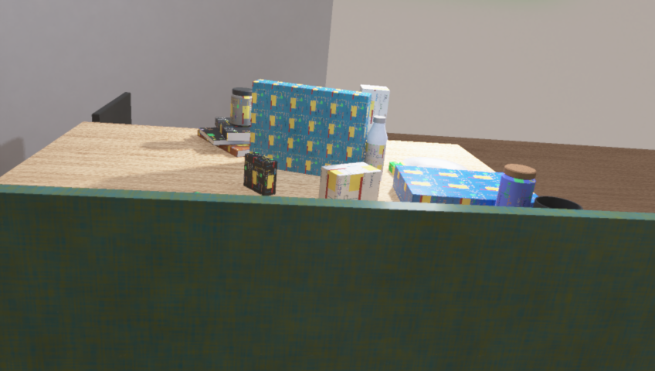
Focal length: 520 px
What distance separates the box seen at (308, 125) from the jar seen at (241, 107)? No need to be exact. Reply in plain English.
Just about 0.3 m.
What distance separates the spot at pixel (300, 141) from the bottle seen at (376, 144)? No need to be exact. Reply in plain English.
Just about 0.2 m.
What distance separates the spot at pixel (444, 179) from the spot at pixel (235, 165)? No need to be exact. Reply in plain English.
Just about 0.5 m.
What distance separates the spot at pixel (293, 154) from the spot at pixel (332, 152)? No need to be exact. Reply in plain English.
Just about 0.1 m.
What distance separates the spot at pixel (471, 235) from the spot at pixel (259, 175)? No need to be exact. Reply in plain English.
Just about 0.7 m.
